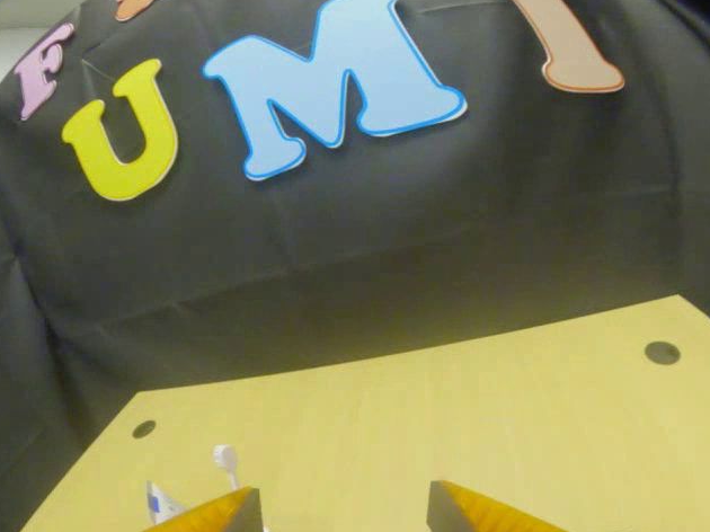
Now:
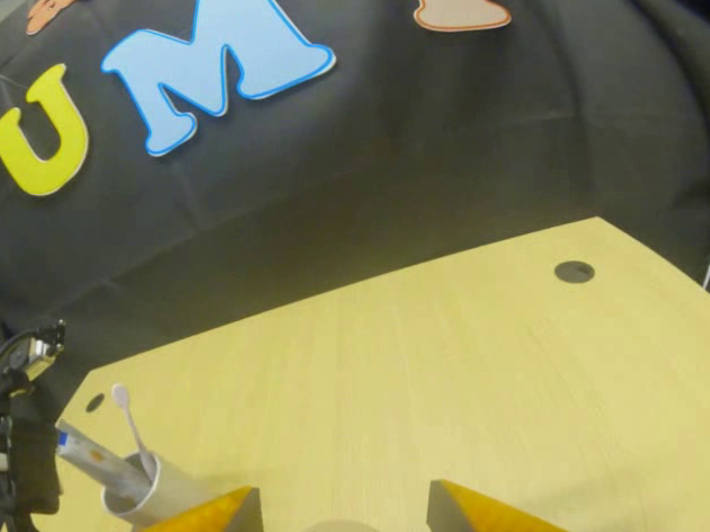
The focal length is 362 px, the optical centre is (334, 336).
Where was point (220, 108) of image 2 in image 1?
[335, 140]
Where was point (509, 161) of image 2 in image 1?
[611, 234]
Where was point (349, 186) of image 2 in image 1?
[459, 243]
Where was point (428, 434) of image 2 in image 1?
[535, 510]
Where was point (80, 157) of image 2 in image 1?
[166, 166]
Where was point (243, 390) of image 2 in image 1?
[328, 445]
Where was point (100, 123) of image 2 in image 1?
[194, 133]
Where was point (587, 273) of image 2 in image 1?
[674, 355]
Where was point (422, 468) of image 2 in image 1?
out of view
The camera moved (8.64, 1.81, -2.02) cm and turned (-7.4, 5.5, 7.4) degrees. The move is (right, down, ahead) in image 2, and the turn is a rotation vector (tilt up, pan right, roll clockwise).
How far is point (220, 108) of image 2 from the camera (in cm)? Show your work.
In image 1: (335, 140)
Lens distortion: too large to triangulate
Estimated depth ≈ 42.7 cm
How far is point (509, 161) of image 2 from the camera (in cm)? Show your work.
In image 1: (611, 234)
Lens distortion: too large to triangulate
Estimated depth ≈ 42.9 cm
